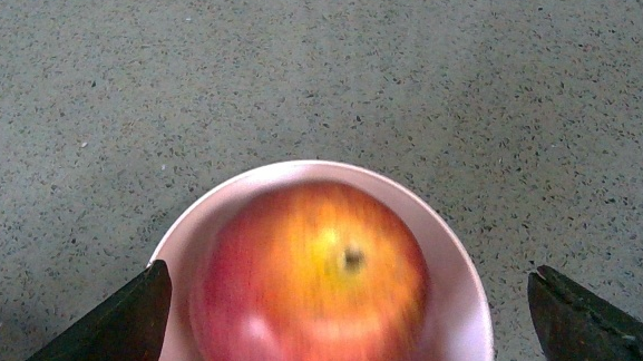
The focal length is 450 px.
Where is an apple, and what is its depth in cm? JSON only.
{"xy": [309, 290], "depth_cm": 11.8}
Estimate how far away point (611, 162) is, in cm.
22.4
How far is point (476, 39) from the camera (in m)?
0.270
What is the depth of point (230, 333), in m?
0.119
